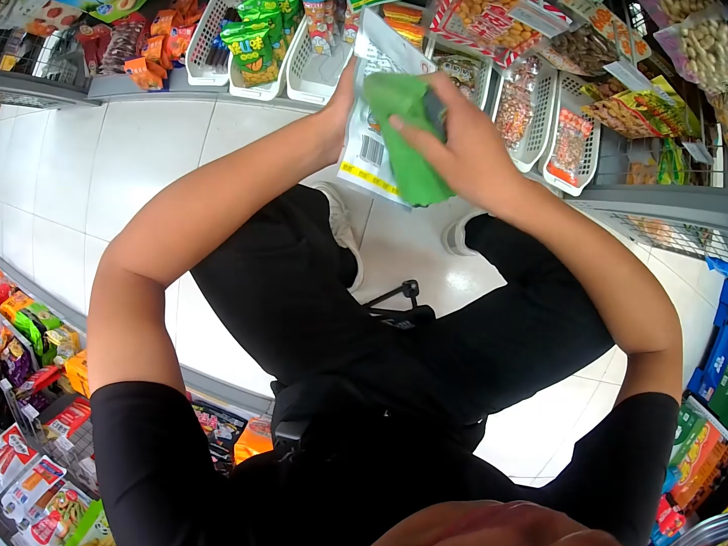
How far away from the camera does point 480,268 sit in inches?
32.62

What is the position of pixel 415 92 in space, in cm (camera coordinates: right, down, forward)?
(4.3, -14.2, 21.4)

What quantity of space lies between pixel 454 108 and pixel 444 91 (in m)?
0.02

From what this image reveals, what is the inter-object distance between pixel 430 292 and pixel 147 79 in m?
0.92

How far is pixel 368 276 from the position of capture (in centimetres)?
81.3

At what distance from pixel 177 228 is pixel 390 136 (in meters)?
0.20

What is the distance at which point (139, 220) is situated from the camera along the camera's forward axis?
21.7 centimetres

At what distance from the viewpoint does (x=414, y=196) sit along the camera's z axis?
30.5 centimetres

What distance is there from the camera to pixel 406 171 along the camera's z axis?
29.4 cm

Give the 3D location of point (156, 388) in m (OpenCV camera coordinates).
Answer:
(-0.146, 0.082, 0.175)

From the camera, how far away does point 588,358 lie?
30.4 centimetres

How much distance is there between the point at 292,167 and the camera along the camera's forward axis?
0.27 metres

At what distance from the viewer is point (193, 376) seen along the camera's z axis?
79.0 cm

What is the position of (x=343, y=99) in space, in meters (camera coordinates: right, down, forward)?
(-0.016, -0.164, 0.261)

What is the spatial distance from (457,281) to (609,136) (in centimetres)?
61.4

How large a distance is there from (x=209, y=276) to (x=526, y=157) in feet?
2.16

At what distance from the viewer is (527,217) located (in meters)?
0.24

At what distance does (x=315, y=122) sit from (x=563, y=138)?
61.3 cm
